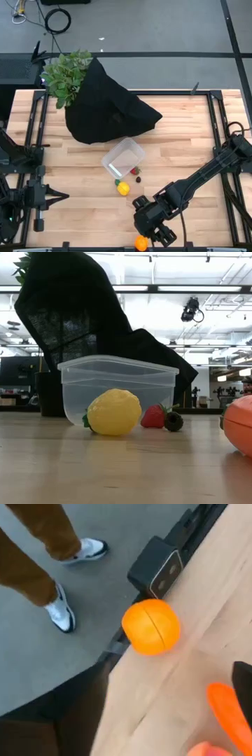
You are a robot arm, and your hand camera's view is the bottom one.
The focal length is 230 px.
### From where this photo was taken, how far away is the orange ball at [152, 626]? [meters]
0.194m

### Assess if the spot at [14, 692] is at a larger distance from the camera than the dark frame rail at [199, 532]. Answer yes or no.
yes

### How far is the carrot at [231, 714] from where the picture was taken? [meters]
0.176m

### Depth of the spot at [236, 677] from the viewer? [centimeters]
9.7cm

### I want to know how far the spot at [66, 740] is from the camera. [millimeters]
66mm

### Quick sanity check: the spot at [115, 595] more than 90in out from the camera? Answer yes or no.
no

